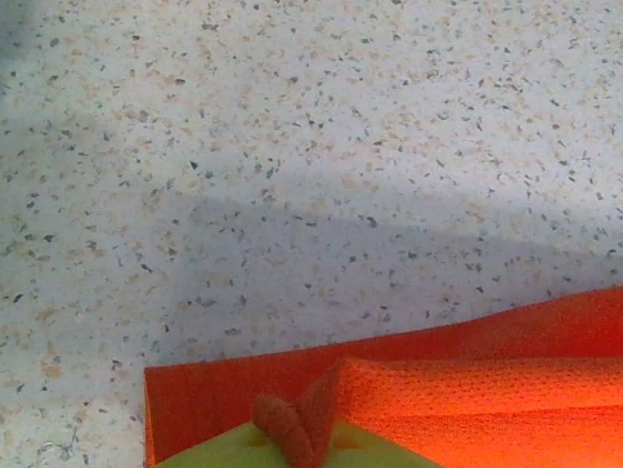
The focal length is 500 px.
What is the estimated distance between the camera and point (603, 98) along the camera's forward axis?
213 mm

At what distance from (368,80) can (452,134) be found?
0.125 ft

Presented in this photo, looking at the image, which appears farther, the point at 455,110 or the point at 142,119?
the point at 455,110

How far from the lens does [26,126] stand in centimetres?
16.9

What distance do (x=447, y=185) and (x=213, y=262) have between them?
90mm

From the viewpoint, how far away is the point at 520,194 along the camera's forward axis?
0.632 ft

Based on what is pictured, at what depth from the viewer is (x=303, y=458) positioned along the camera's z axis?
0.235ft

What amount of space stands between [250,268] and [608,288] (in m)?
0.131

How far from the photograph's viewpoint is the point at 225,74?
188 millimetres

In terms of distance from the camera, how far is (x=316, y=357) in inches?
6.20

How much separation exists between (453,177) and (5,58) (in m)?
0.167

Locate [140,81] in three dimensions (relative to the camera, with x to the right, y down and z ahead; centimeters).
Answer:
(-6.2, -5.5, 18.1)

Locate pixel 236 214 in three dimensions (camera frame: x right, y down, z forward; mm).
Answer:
(-26, -6, 172)

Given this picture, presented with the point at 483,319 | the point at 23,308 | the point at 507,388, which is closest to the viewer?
the point at 507,388

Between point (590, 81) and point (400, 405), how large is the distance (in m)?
0.175

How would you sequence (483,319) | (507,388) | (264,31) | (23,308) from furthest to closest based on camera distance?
(264,31), (483,319), (23,308), (507,388)

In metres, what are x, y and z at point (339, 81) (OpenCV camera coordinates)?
(0.010, -0.058, 0.194)

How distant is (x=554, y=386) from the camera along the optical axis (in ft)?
0.380

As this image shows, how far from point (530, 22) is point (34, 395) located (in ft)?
0.772

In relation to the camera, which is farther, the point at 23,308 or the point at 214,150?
the point at 214,150

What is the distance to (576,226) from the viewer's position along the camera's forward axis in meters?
0.192

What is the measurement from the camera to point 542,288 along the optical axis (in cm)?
18.2

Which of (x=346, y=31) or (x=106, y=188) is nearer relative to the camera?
(x=106, y=188)
